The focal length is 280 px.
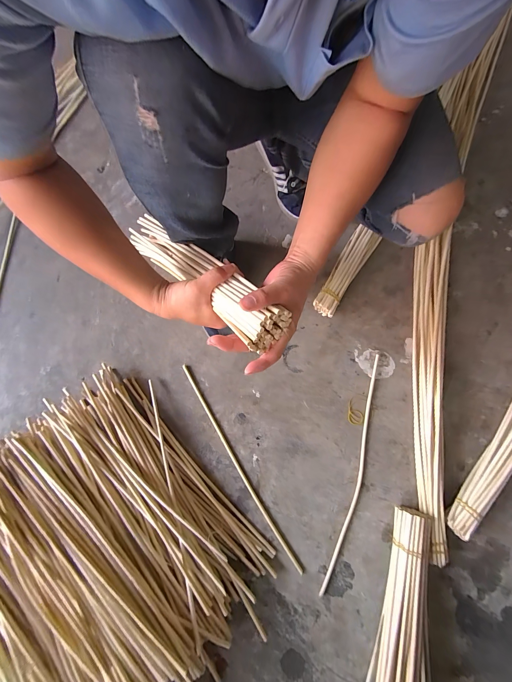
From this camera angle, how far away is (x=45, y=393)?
0.602 meters

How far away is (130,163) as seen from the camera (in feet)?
0.929

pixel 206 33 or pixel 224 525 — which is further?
pixel 224 525

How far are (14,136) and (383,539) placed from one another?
0.739 metres

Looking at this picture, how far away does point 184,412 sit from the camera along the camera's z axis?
0.577m

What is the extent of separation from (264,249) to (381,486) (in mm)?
568

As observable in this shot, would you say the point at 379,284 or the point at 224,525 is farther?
the point at 379,284

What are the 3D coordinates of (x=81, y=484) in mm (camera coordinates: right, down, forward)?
(-306, 253, 486)

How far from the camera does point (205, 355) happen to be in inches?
24.06

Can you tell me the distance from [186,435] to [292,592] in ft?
1.104

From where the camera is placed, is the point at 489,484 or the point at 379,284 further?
the point at 379,284

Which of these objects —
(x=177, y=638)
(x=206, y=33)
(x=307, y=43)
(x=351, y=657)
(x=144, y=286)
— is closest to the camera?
(x=206, y=33)

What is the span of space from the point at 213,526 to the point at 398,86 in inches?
25.86

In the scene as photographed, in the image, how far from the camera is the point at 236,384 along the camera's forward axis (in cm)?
59.3

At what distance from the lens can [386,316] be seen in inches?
24.43

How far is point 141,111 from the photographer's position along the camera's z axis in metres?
0.227

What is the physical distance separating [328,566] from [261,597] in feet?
0.428

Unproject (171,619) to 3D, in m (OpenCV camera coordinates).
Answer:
(-0.130, 0.431, 0.428)

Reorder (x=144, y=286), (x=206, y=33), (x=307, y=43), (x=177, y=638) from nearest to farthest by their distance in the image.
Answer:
(x=206, y=33)
(x=307, y=43)
(x=144, y=286)
(x=177, y=638)

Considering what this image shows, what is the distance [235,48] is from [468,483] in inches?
28.05

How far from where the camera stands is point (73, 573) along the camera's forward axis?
17.04 inches

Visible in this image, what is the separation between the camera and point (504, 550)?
0.496 metres

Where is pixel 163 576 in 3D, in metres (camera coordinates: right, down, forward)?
(-0.153, 0.389, 0.457)
